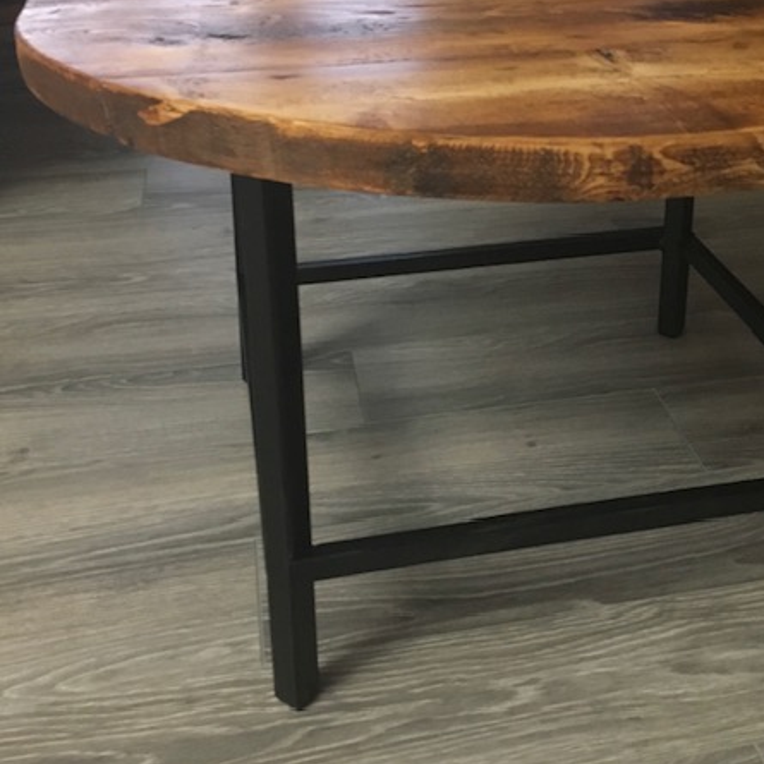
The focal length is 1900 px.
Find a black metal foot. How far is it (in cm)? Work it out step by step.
Location: (280, 424)
Endpoints: (260, 182), (301, 703)
Apparent size = sqrt((301 - 260)^2 + (703 - 182)^2) = 523 px
Physical size ≈ 41.9 cm
Depth = focal length * physical size / apparent size = 1900 * 41.9 / 523 = 152.2 cm
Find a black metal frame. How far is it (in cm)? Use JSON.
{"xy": [584, 519], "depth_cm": 159.4}
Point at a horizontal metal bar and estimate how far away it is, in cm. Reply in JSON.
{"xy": [584, 522], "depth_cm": 159.6}
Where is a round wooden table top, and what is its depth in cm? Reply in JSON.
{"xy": [526, 47], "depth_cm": 146.8}
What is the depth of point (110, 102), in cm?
136.2
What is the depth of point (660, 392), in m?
2.122
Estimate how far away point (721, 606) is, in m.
1.758
